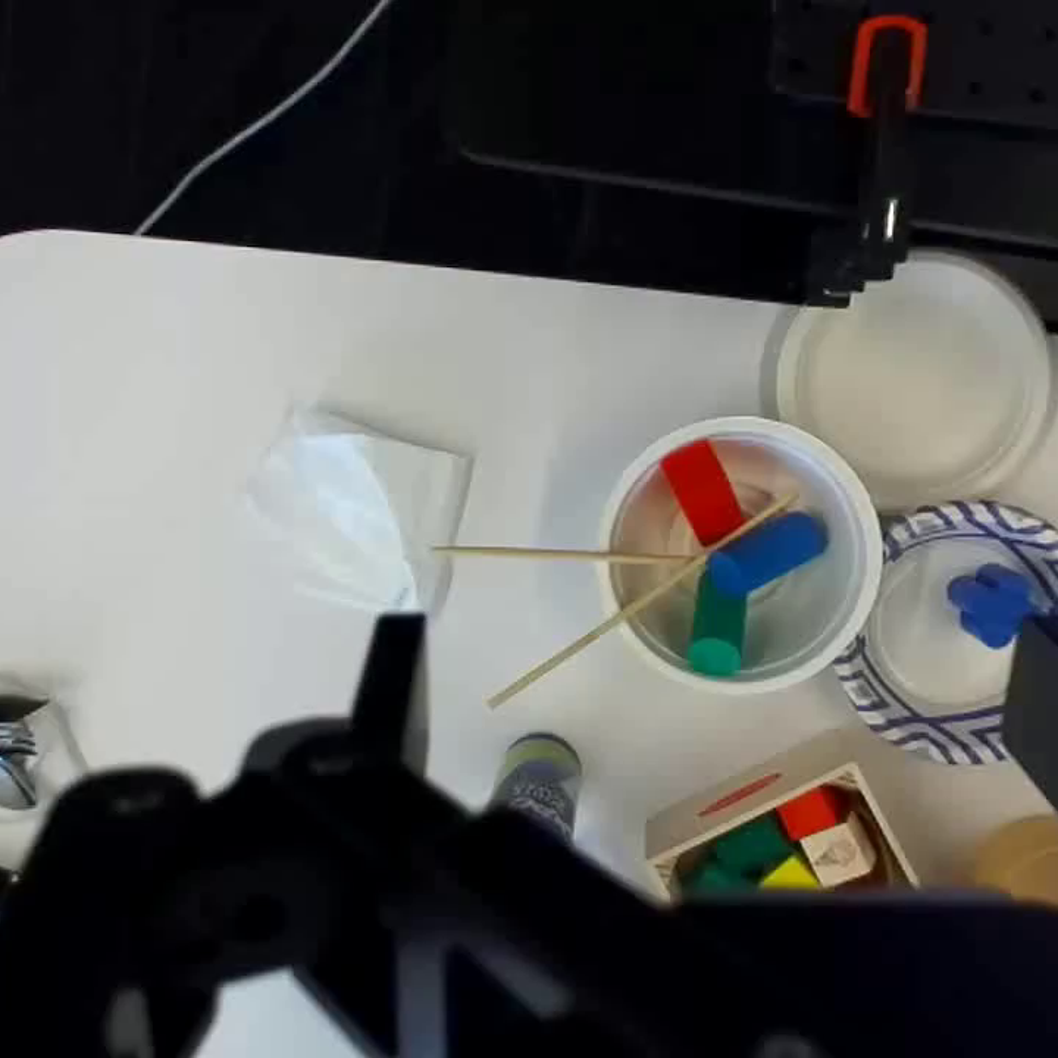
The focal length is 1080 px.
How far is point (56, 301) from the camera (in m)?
0.67
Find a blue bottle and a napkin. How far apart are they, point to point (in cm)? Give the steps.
Blue bottle: at (540, 785), depth ≈ 61.5 cm
Napkin: at (365, 507), depth ≈ 64.7 cm
Difference in the image plane ≈ 19.0 cm
Depth difference = 64.7 − 61.5 = 3.2 cm
Straight-line distance = √(difference in the image plane² + depth difference²) = √(19.0² + 3.2²) = 19.3 cm
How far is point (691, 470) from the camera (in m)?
0.59
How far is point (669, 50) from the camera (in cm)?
49.3
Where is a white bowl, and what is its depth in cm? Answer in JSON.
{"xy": [807, 617], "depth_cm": 60.7}
